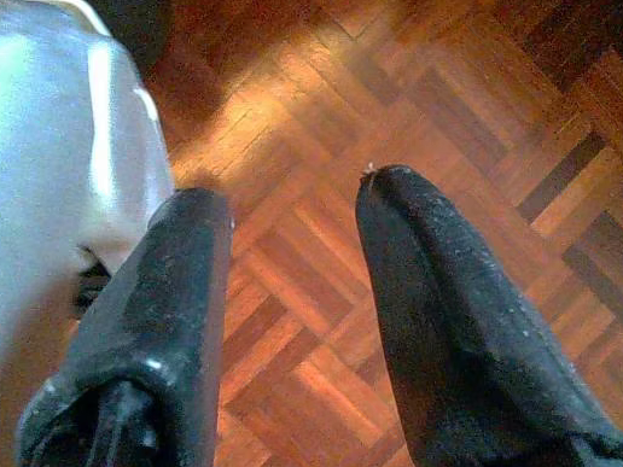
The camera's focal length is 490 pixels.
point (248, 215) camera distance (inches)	26.9
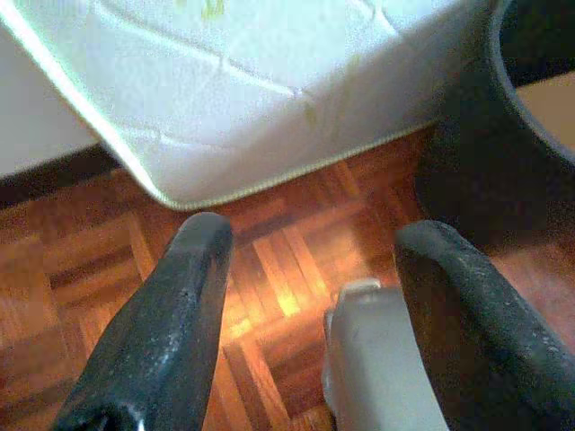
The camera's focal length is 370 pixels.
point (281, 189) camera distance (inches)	24.6
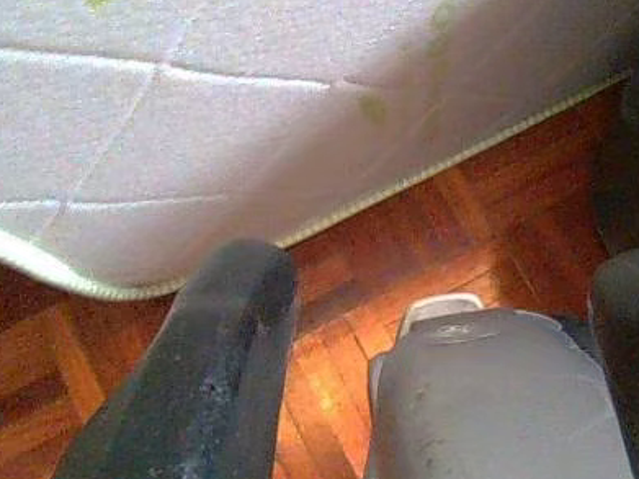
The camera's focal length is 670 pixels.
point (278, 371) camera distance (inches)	3.6
